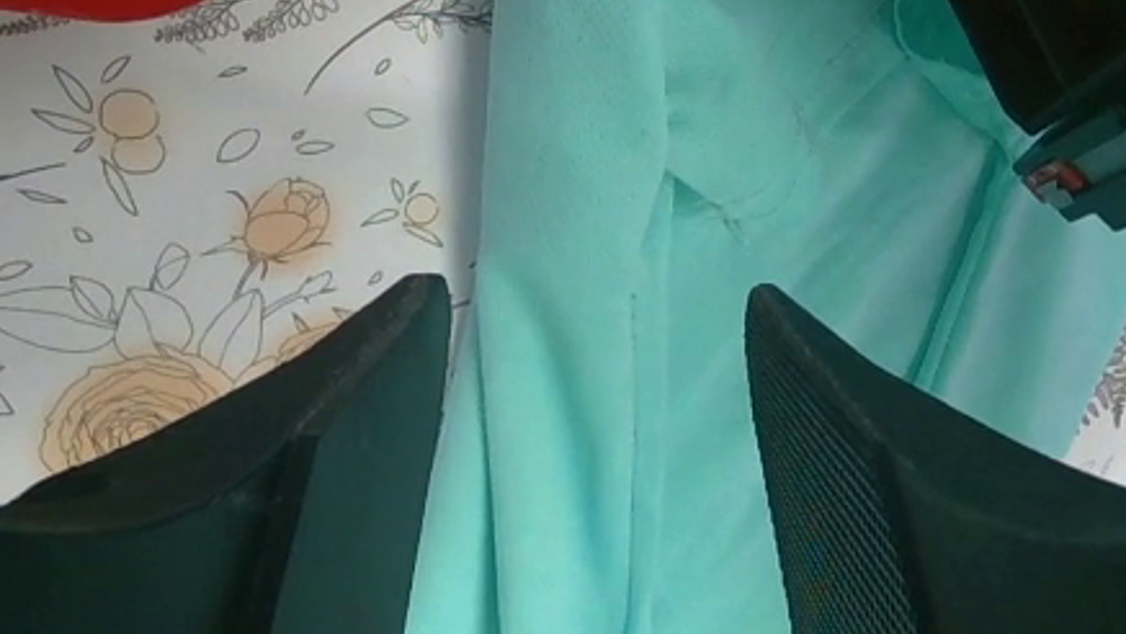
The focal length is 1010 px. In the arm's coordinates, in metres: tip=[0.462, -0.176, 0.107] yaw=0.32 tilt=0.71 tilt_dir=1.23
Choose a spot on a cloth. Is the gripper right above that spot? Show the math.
Cloth: at (735, 104)
Going straight down, the gripper lands at: (411, 146)
Offset right in the image ≈ 0.076 m
Offset up in the image ≈ 0.003 m
Image right, in the arm's axes = (cos(yaw), sin(yaw)) = (cos(0.32), sin(0.32)) = (0.949, 0.315)
Image up, in the arm's axes = (-sin(yaw), cos(yaw)) = (-0.315, 0.949)
Move = offset right * image right + offset up * image up = 0.076 * (0.949, 0.315) + 0.003 * (-0.315, 0.949) = (0.071, 0.027) m
Target = tip + move = (0.462, -0.176) + (0.071, 0.027) = (0.533, -0.149) m
Distance to move = sqrt(0.071^2 + 0.027^2) = 0.076 m
Lined up (within 0.02 m)? 0.076 >= 0.02, so no
